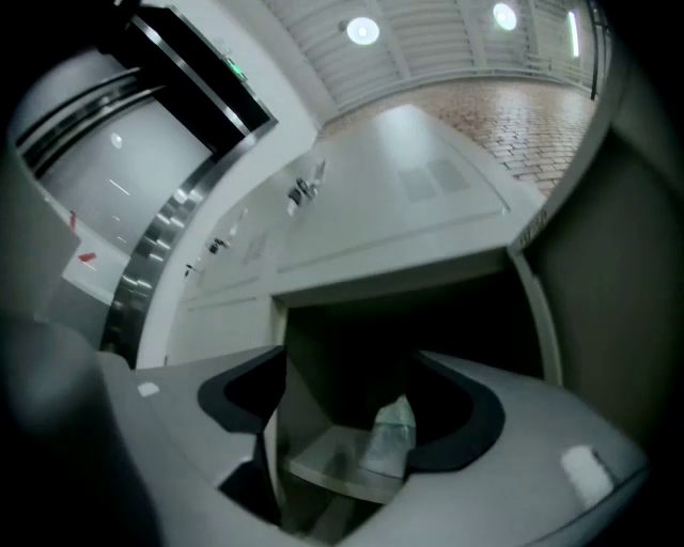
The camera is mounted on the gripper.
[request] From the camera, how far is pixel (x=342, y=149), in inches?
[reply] 11.7 in.
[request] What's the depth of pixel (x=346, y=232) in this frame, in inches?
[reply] 6.7 in.
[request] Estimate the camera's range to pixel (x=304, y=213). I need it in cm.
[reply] 23.5 cm.
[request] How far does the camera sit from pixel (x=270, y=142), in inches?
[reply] 46.7 in.
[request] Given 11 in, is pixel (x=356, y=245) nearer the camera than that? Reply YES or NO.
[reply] YES.
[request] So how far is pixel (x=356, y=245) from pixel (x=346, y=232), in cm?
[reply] 2.4 cm.
